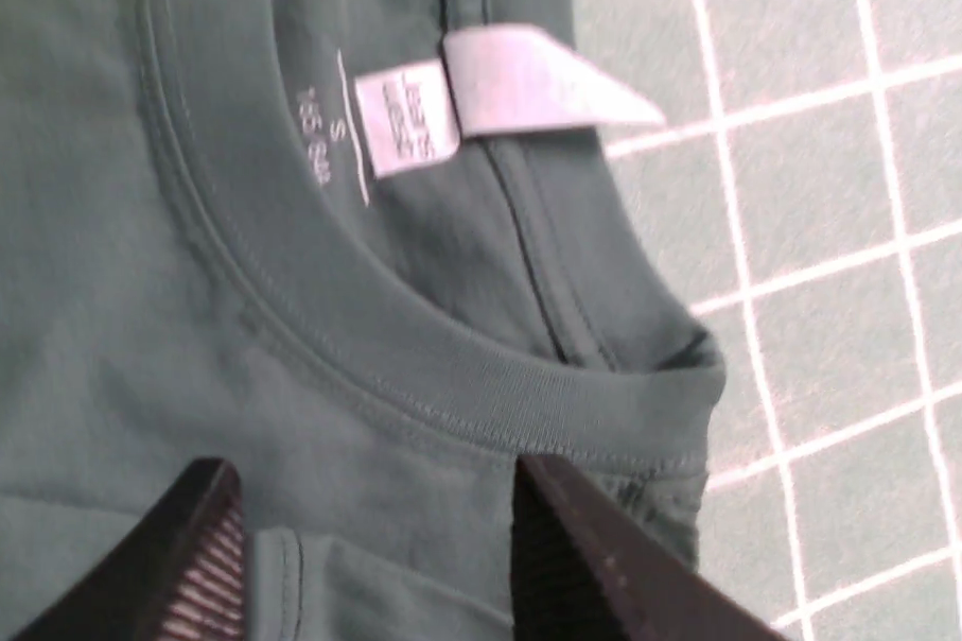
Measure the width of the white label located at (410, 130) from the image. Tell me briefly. The width across the white label located at (410, 130) works out to 2.0 centimetres.
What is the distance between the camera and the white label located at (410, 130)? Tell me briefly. The depth of the white label located at (410, 130) is 20.2 centimetres.
